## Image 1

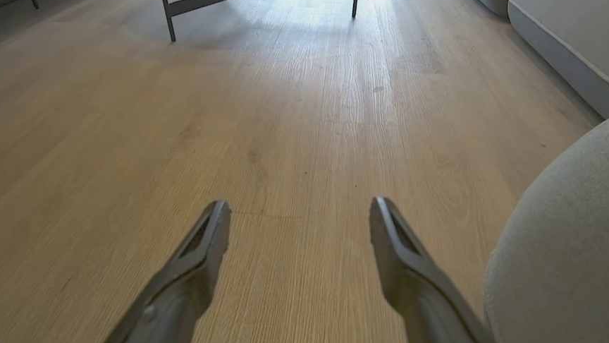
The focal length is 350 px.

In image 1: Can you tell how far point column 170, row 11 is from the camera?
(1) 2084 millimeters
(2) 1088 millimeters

2

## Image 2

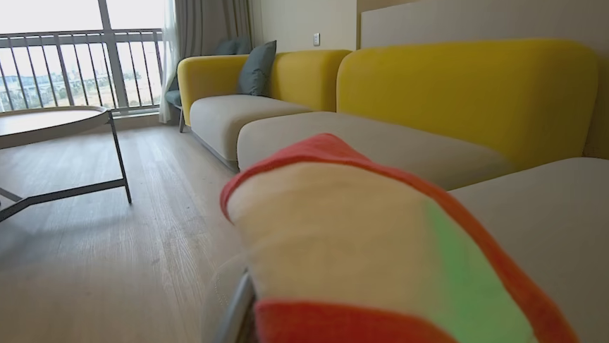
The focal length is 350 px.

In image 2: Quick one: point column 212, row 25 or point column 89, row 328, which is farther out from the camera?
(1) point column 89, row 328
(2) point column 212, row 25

2

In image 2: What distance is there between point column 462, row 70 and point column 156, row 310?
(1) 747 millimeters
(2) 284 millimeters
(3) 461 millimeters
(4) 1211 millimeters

4

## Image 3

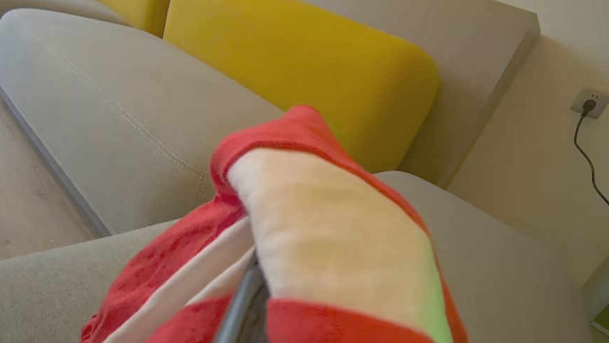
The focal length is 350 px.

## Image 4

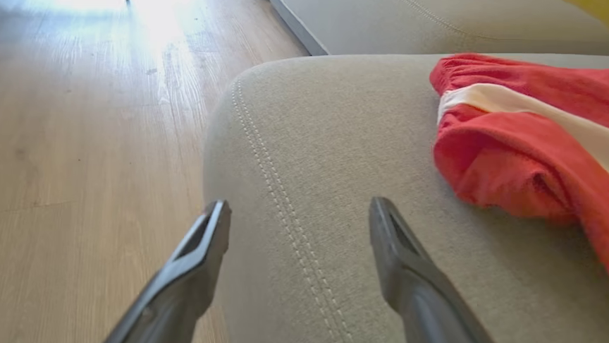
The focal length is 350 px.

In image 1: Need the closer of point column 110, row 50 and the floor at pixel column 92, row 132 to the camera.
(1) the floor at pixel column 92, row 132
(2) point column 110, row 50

1

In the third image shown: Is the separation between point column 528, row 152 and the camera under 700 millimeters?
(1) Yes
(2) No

2

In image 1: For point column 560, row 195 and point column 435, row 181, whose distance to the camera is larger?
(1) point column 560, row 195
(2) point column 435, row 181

2

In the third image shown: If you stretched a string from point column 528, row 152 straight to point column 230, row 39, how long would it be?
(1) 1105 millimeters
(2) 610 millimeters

1

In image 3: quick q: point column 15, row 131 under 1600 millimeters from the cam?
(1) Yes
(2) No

1

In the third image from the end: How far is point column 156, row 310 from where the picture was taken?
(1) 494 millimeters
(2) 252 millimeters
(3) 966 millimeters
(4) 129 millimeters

3

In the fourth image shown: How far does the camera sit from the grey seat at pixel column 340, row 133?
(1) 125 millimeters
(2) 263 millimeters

2

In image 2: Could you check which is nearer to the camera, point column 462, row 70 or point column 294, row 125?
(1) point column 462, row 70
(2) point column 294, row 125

1

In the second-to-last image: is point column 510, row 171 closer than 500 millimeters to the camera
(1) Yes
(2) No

2

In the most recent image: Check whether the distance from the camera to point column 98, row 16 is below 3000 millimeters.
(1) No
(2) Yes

2

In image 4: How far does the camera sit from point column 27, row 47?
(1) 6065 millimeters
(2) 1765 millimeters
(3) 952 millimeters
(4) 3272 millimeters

3

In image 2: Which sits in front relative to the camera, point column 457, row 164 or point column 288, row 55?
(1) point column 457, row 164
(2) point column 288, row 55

1

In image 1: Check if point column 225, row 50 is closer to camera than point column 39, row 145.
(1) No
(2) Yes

1

